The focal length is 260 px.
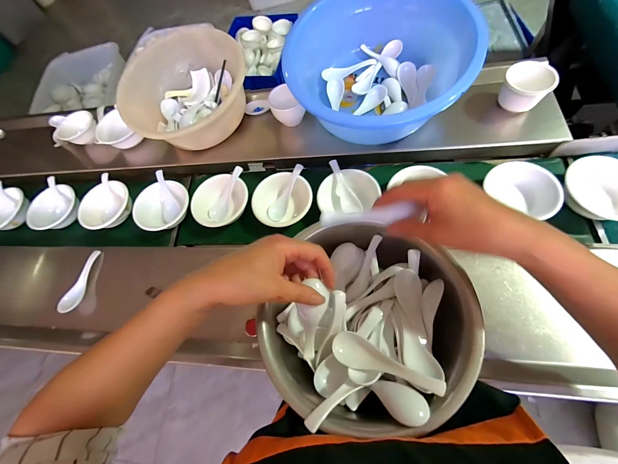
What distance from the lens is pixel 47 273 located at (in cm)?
119.1

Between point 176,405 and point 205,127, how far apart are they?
1.322 m

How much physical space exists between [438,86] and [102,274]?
2.465ft

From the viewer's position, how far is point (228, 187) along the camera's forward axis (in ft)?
1.708

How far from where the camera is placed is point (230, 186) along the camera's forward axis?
0.522m

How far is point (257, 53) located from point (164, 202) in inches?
49.93

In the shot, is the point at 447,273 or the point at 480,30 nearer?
the point at 447,273

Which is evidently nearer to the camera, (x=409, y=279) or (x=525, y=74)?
(x=409, y=279)

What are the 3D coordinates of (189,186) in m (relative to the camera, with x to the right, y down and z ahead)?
(-0.272, -0.103, 0.592)

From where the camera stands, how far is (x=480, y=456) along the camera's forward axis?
18.9cm

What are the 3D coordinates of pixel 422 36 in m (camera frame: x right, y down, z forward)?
(0.223, -0.386, 0.514)

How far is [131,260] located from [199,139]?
0.306 meters

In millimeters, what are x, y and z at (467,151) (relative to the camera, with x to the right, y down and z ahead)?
(315, -160, 516)

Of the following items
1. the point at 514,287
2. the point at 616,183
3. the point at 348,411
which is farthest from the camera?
the point at 616,183

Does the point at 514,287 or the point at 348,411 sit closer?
the point at 348,411

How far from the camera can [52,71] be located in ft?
5.392

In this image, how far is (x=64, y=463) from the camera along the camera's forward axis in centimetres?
20.4

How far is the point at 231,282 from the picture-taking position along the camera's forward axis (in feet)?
0.753

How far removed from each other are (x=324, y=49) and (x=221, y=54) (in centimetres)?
22.3

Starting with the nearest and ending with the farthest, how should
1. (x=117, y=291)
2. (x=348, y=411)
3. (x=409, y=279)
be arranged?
1. (x=348, y=411)
2. (x=409, y=279)
3. (x=117, y=291)

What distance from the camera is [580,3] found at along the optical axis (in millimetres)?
655

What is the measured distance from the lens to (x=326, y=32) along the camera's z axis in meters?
0.547

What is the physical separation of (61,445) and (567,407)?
4.730 feet
